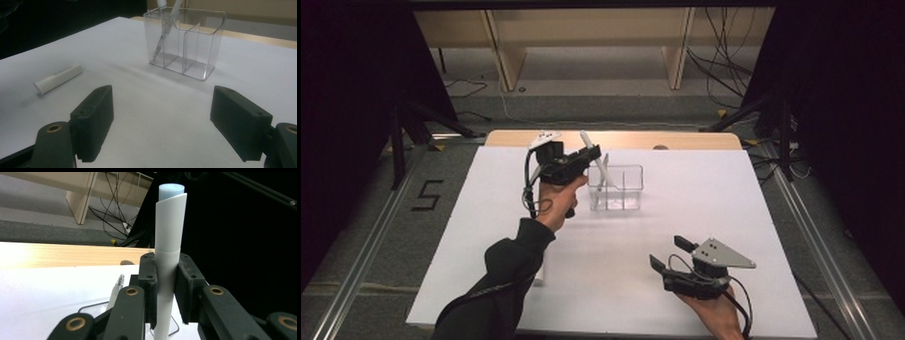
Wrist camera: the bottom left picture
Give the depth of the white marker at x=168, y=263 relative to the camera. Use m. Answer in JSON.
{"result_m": 0.09}
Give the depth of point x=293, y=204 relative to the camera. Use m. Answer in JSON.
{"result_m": 0.85}
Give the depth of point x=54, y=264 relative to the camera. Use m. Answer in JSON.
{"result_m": 0.35}
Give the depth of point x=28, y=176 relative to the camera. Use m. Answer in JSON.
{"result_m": 1.27}
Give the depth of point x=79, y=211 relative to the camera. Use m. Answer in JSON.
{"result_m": 1.66}
